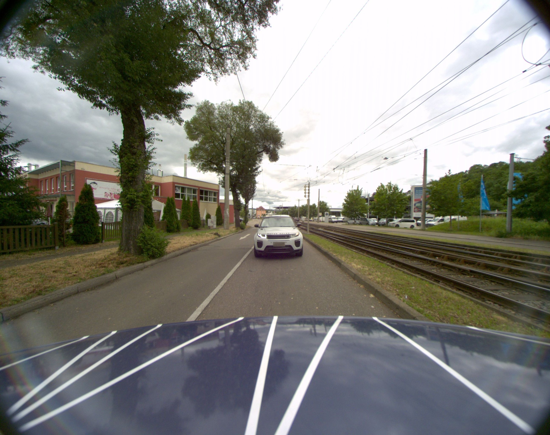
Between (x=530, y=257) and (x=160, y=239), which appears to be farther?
(x=530, y=257)

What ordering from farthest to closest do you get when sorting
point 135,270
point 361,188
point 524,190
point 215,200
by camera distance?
point 361,188 > point 215,200 > point 524,190 > point 135,270

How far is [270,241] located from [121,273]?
462 cm

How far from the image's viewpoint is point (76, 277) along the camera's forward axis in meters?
4.89

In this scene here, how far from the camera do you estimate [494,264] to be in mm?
7709

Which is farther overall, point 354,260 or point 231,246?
point 231,246

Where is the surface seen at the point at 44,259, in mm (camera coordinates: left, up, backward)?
(8784, -1500, -7329)

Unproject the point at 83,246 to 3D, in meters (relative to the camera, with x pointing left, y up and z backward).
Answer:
(9.29, -1.30, -9.33)

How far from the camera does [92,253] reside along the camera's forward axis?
856 centimetres

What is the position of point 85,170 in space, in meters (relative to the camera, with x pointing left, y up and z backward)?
(20.01, 5.12, -20.25)

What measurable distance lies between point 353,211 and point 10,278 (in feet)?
165

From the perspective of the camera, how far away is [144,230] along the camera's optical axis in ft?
23.2

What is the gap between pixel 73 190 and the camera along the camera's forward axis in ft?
65.0

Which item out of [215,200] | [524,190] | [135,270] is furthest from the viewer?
[215,200]

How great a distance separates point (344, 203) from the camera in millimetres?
50525

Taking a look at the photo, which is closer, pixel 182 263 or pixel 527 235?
pixel 182 263

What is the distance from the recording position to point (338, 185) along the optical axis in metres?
23.8

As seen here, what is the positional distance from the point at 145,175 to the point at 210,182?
1019 inches

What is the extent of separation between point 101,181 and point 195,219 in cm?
1134

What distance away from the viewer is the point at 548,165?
40.0 feet

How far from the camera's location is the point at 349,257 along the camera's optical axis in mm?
7584

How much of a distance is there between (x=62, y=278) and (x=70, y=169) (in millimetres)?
23514

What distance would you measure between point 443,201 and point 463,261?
2163 centimetres
